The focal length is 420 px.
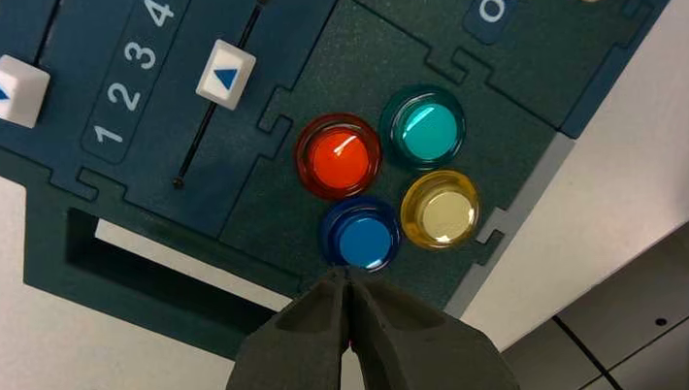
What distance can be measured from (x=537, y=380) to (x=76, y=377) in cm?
40.3

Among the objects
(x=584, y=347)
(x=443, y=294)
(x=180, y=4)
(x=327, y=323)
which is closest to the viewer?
(x=327, y=323)

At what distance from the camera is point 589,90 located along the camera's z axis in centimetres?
17.5

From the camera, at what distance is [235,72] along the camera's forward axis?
0.452 ft

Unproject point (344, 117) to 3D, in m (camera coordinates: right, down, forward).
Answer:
(0.000, -0.029, 0.157)

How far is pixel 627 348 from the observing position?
1.373 ft

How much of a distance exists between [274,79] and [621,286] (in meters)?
0.446

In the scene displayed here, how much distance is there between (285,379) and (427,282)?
12.4cm

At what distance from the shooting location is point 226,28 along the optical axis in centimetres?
14.4

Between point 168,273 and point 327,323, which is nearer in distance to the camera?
point 327,323

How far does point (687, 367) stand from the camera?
0.421m

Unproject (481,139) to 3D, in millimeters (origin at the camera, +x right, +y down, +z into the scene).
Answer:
(54, -22, 172)

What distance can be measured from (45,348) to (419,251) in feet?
0.787

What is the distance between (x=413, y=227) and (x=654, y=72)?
19.0 centimetres

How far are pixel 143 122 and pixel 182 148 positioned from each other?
16 mm

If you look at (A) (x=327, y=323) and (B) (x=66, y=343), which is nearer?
(A) (x=327, y=323)

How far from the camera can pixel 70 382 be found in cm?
25.6

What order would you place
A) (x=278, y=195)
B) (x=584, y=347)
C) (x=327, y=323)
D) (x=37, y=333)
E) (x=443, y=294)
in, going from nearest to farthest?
(x=327, y=323) → (x=278, y=195) → (x=443, y=294) → (x=37, y=333) → (x=584, y=347)

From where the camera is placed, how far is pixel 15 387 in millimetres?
250

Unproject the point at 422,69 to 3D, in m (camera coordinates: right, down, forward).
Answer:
(0.029, -0.047, 0.161)

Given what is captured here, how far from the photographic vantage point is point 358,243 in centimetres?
16.5

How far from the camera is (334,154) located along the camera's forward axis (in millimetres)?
156

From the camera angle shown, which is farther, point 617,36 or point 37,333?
point 37,333
